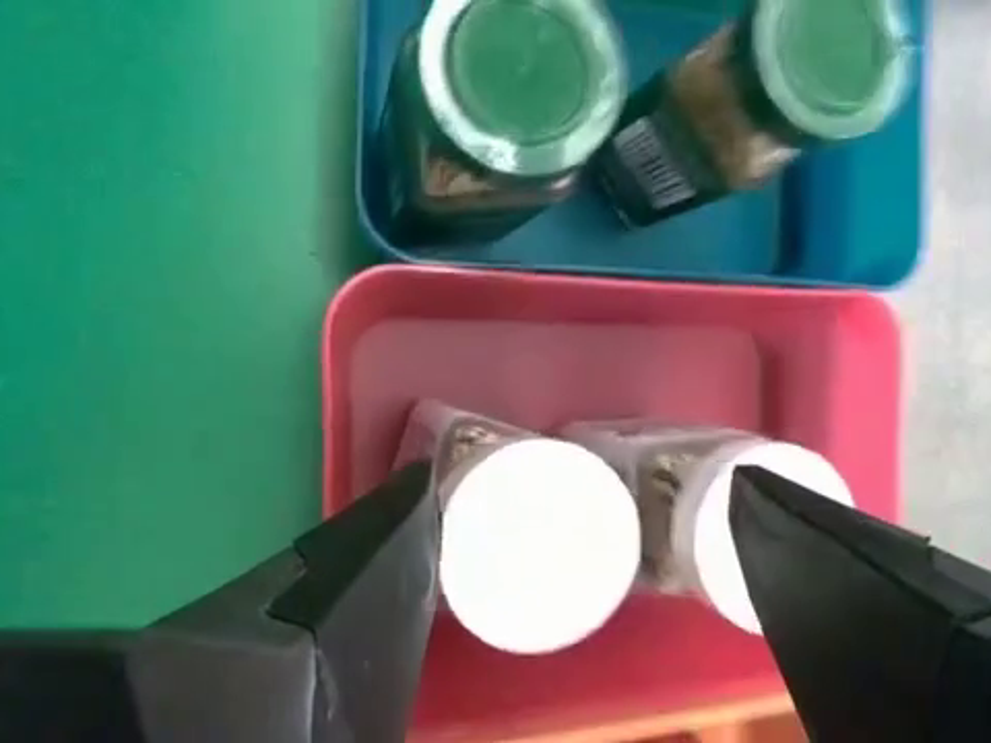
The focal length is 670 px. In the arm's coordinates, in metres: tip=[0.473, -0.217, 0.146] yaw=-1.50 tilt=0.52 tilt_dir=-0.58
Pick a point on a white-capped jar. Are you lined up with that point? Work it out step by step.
White-capped jar: at (541, 519)
Where the gripper would land: (528, 469)
Gap right in the image ≈ 0.003 m
Gap up in the image ≈ -0.010 m
Image right, in the arm's axes = (cos(yaw), sin(yaw)) = (cos(-1.50), sin(-1.50)) = (0.071, -0.997)
Image up, in the arm's axes = (-sin(yaw), cos(yaw)) = (0.997, 0.071)
Move = gap right × image right + gap up × image up = 0.003 × (0.071, -0.997) + (-0.010) × (0.997, 0.071) = (-0.010, -0.004) m
New position = tip + move = (0.473, -0.217) + (-0.010, -0.004) = (0.463, -0.221) m
Length of the move = √((-0.010)² + (-0.004)²) = 0.011 m
Lined up (within 0.02 m)? 0.011 < 0.02, so yes
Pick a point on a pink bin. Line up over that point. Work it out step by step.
Pink bin: at (546, 351)
Where the gripper would land: (528, 469)
Gap right in the image ≈ 0.040 m
Gap up in the image ≈ 0.033 m
Image right, in the arm's axes = (cos(yaw), sin(yaw)) = (cos(-1.50), sin(-1.50)) = (0.071, -0.997)
Image up, in the arm's axes = (-sin(yaw), cos(yaw)) = (0.997, 0.071)
Move = gap right × image right + gap up × image up = 0.040 × (0.071, -0.997) + 0.033 × (0.997, 0.071) = (0.036, -0.038) m
New position = tip + move = (0.473, -0.217) + (0.036, -0.038) = (0.509, -0.255) m
Length of the move = √(0.036² + (-0.038)²) = 0.052 m
Lined up already (within 0.02 m)? 0.052 ≥ 0.02, so no
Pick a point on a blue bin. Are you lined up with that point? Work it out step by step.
Blue bin: at (820, 230)
Where the gripper would land: (528, 469)
Gap right in the image ≈ 0.144 m
Gap up in the image ≈ 0.083 m
Image right, in the arm's axes = (cos(yaw), sin(yaw)) = (cos(-1.50), sin(-1.50)) = (0.071, -0.997)
Image up, in the arm's axes = (-sin(yaw), cos(yaw)) = (0.997, 0.071)
Move = gap right × image right + gap up × image up = 0.144 × (0.071, -0.997) + 0.083 × (0.997, 0.071) = (0.093, -0.138) m
New position = tip + move = (0.473, -0.217) + (0.093, -0.138) = (0.566, -0.355) m
Length of the move = √(0.093² + (-0.138)²) = 0.166 m
Lined up (within 0.02 m)? 0.166 ≥ 0.02, so no
